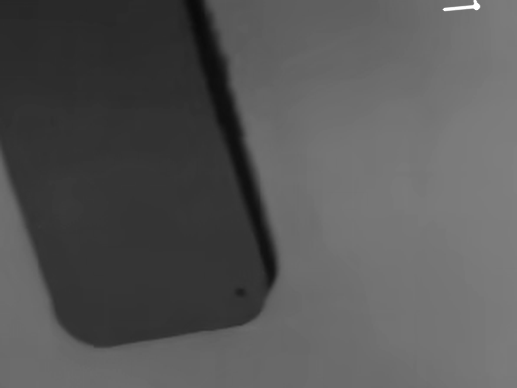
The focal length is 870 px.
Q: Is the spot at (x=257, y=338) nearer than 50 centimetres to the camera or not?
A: yes
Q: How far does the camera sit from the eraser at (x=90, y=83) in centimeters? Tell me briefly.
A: Its depth is about 23.9 centimetres.
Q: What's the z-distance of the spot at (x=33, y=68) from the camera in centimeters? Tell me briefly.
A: The spot at (x=33, y=68) sits about 24.1 centimetres away.
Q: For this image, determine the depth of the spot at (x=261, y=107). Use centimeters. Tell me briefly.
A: 23.9 centimetres or so.
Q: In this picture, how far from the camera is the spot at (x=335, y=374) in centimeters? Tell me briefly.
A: Depth: 25.9 centimetres.
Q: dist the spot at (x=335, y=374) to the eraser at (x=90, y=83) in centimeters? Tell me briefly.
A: About 10.9 centimetres apart.
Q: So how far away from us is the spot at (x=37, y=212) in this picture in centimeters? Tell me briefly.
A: Roughly 25.3 centimetres.
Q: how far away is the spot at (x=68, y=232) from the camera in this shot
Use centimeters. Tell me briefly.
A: The camera is 25.2 centimetres from the spot at (x=68, y=232).
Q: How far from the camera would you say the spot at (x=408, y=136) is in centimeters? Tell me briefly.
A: About 23.3 centimetres.
